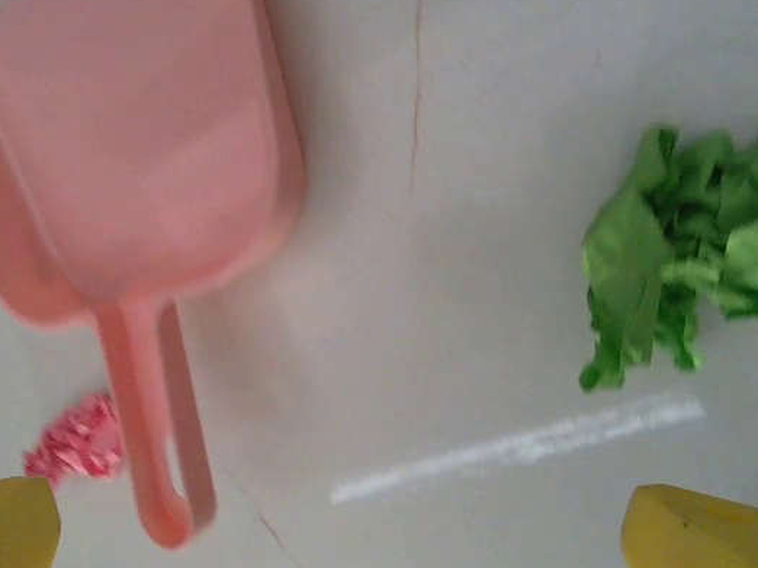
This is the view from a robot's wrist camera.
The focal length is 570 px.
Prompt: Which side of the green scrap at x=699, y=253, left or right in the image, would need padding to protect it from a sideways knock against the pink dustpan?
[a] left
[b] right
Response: a

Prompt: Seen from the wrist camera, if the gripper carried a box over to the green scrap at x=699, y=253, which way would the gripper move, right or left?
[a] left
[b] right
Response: b

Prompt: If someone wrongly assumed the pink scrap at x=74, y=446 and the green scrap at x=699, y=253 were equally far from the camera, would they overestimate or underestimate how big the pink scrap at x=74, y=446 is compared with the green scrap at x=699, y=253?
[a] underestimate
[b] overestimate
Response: a

